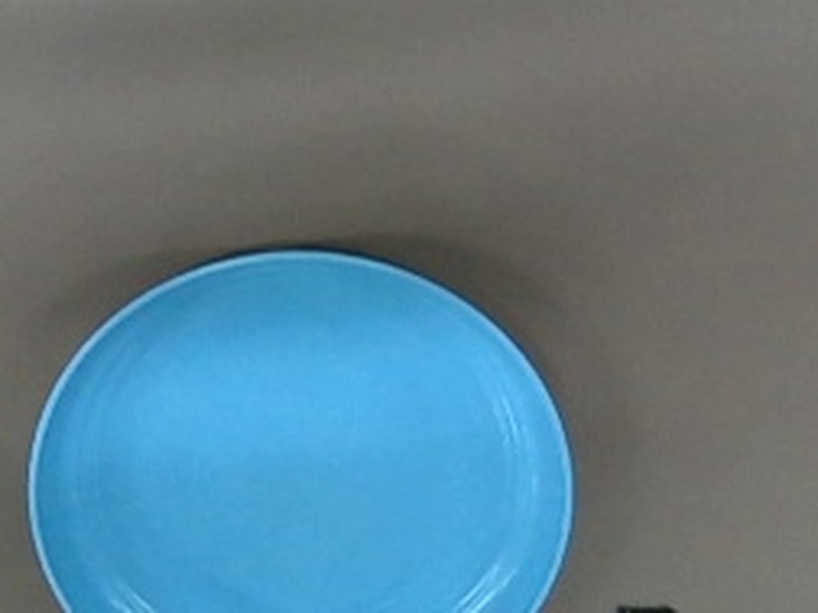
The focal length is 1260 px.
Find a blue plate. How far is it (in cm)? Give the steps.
Pixel: (303, 484)
Edge pixels: (30, 491), (569, 491)
Size in the image = 569 - 30 = 539 px
True size: about 19.7 cm
Depth = focal length * true size / size in the image = 1260 * 19.7 / 539 = 46.1 cm
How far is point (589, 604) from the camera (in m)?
0.498
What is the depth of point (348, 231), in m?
0.456
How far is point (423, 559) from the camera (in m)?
0.483
